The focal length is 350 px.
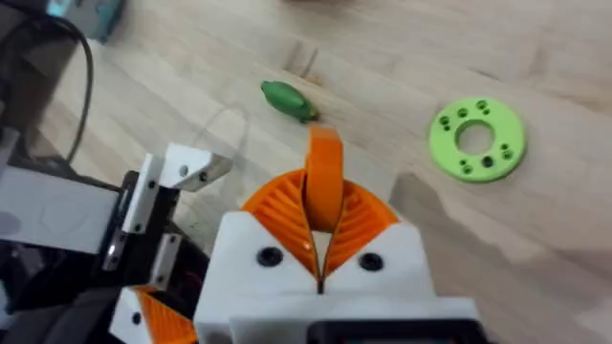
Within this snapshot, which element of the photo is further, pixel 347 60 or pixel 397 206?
pixel 347 60

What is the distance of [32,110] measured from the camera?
32.64 inches

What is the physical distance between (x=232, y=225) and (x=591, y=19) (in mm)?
401

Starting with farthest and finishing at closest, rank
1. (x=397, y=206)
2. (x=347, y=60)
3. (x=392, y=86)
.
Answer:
1. (x=347, y=60)
2. (x=392, y=86)
3. (x=397, y=206)

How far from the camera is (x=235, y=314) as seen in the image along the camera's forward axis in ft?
0.355

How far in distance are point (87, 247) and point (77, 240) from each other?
1.0cm

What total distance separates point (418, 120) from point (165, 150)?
40.9cm

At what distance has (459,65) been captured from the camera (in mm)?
391

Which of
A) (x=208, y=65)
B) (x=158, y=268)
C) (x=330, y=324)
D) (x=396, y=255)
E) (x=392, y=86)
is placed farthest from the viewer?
(x=208, y=65)

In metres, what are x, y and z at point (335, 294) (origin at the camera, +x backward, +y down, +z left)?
(-0.122, 0.045, -0.009)

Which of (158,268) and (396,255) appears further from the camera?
(158,268)

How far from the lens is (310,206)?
178 mm

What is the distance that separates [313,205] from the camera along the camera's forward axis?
17.8 cm

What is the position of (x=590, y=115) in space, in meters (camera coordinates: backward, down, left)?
(-0.326, -0.048, -0.261)

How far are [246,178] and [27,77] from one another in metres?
0.777

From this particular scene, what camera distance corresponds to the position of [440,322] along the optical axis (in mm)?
104

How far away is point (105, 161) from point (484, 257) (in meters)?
0.645

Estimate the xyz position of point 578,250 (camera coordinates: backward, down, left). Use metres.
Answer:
(-0.308, 0.075, -0.236)

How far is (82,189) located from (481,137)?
380mm

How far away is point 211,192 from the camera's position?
20.46 inches

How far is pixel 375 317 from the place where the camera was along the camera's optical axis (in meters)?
0.105

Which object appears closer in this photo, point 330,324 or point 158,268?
point 330,324

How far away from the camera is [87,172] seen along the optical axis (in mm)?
678
